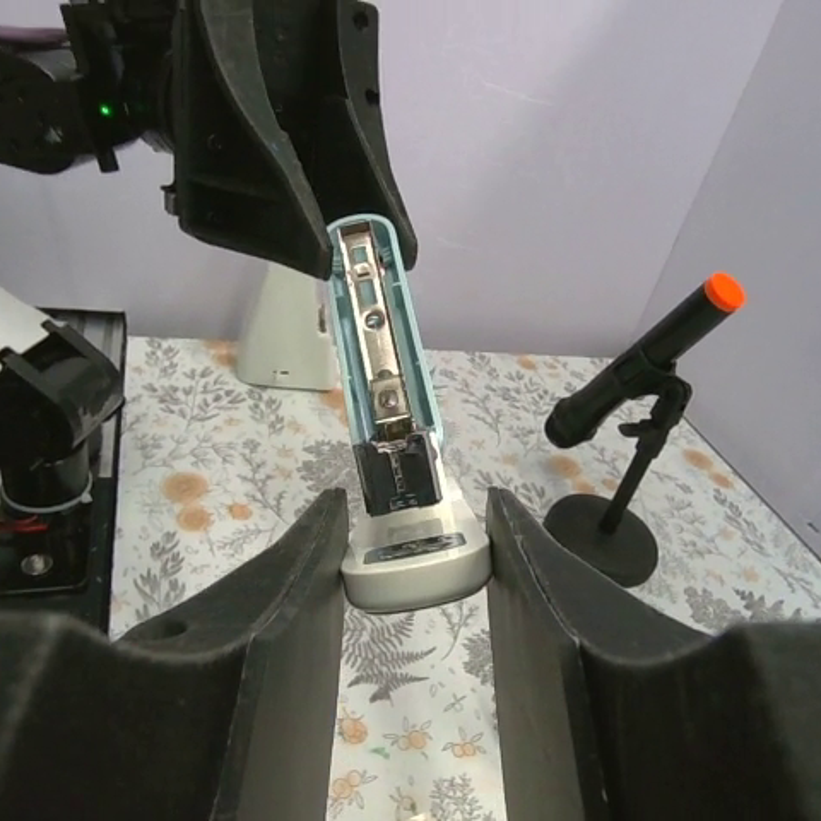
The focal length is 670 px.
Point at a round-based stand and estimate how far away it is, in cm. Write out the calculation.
Pixel: (625, 555)
Edges: (556, 503), (653, 567)
Size in the image = √((653 − 556)² + (567 − 503)²) = 116 px
Real size ≈ 10.9 cm
Distance = focal length × real size ÷ size in the image = 670 × 10.9 ÷ 116 = 63.0 cm
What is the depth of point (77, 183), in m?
0.69
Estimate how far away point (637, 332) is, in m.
1.06
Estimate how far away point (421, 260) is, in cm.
86.8
